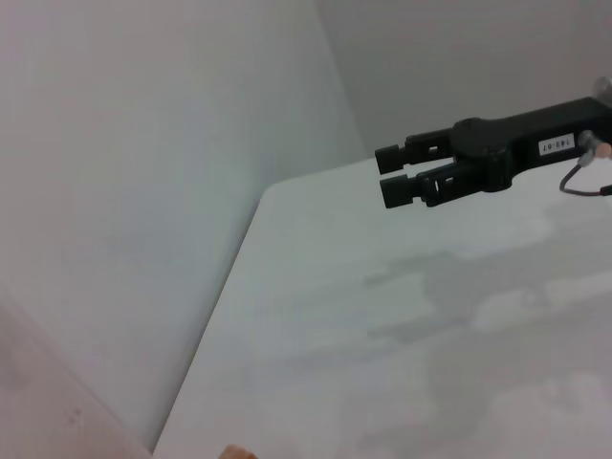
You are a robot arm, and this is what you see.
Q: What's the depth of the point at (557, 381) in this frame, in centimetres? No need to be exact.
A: around 27 centimetres
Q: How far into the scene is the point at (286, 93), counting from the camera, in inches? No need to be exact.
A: around 23 inches
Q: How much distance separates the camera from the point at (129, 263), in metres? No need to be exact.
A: around 0.34 metres
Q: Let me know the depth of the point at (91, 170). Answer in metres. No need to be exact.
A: around 0.32 metres
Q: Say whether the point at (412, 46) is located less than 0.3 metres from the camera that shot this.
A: nope
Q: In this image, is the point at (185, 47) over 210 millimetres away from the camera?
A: yep
